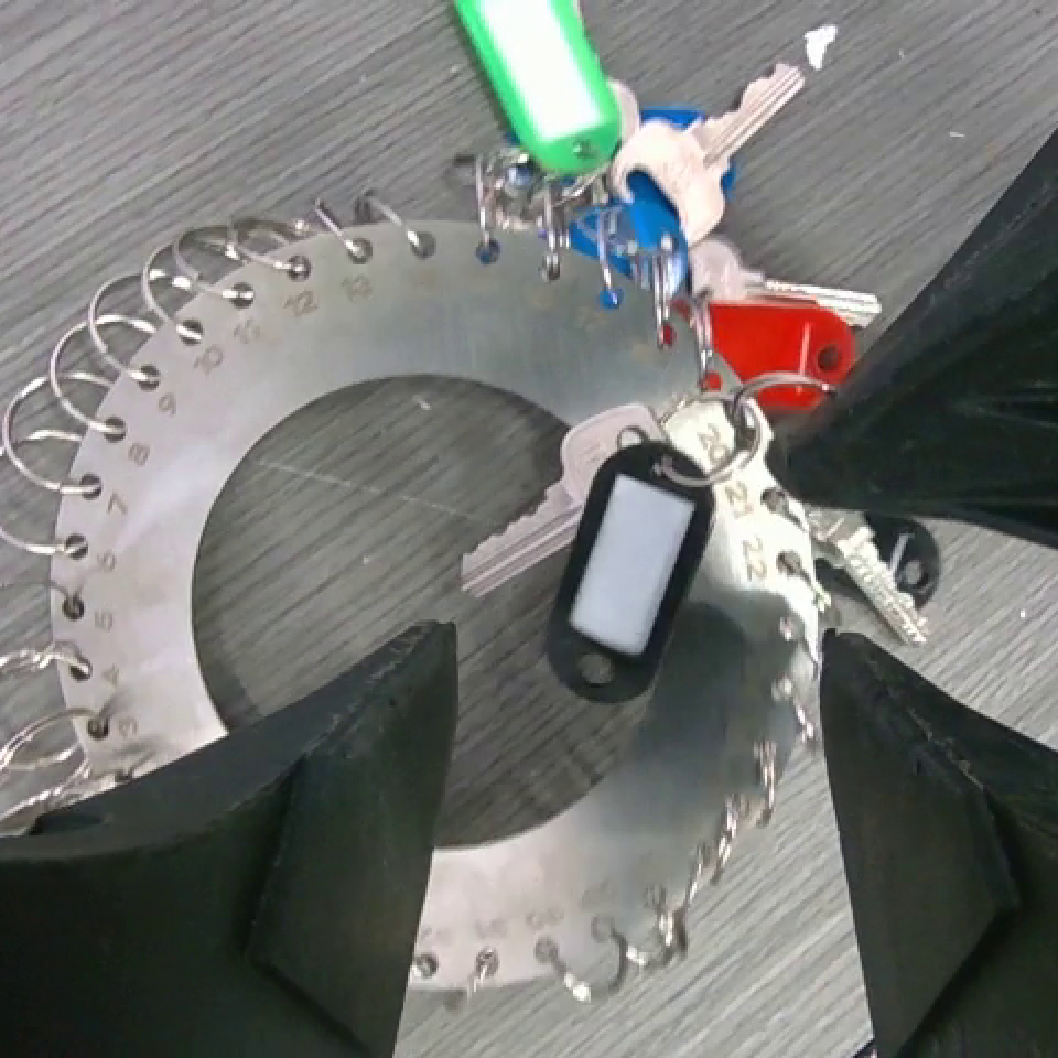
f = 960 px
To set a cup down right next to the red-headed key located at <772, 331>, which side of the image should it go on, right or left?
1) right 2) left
1) right

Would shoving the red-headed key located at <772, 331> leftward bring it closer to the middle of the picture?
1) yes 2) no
1) yes

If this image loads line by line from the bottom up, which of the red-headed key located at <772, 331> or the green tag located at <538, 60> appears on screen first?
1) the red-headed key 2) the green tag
1) the red-headed key

